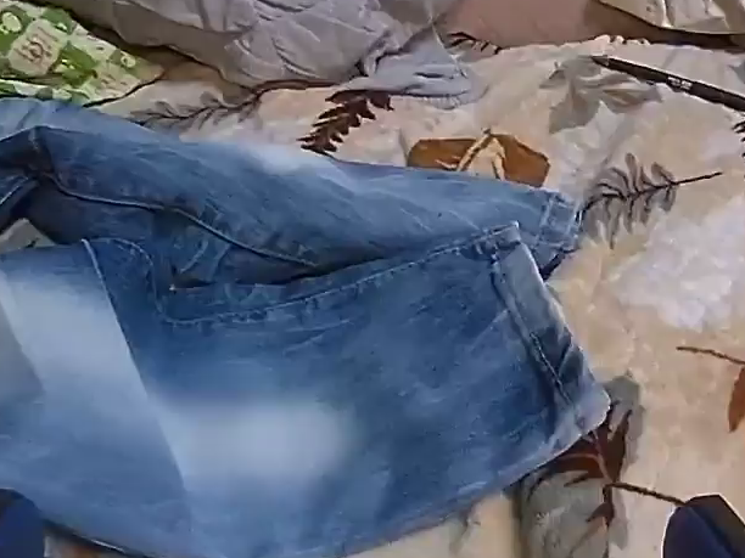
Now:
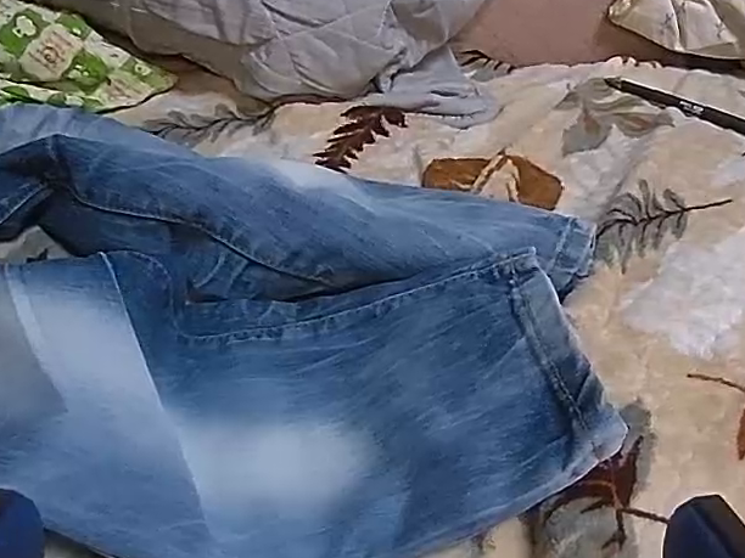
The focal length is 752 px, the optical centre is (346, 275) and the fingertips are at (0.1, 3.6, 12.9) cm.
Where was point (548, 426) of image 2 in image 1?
[530, 399]
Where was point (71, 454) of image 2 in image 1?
[52, 435]
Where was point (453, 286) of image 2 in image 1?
[435, 262]
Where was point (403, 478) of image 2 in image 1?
[386, 455]
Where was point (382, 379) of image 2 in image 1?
[365, 358]
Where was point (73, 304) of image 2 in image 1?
[55, 291]
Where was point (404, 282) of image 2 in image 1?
[387, 261]
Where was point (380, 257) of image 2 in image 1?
[361, 235]
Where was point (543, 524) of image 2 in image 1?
[528, 498]
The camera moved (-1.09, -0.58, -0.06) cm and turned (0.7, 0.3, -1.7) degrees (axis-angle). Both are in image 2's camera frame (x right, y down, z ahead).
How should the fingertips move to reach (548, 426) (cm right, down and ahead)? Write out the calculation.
Match in image 1: (530, 399)
Lens distortion: too large to triangulate
Depth by eye ≈ 28.7 cm
Right of the camera ≈ 8.0 cm
Down from the camera ≈ 6.0 cm
From the fingertips = (right, down, depth) − fingertips = (8.0, 6.0, 28.7) − (0.1, 3.6, 12.9) = (7.9, 2.4, 15.8) cm
Would closing now pinch that exact spot? no
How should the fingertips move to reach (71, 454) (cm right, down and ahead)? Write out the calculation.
Match in image 1: (52, 435)
Lens distortion: too large to triangulate
Depth by eye ≈ 26.1 cm
Right of the camera ≈ -10.2 cm
Down from the camera ≈ 6.7 cm
From the fingertips = (right, down, depth) − fingertips = (-10.2, 6.7, 26.1) − (0.1, 3.6, 12.9) = (-10.3, 3.1, 13.2) cm
Would closing now pinch that exact spot? no
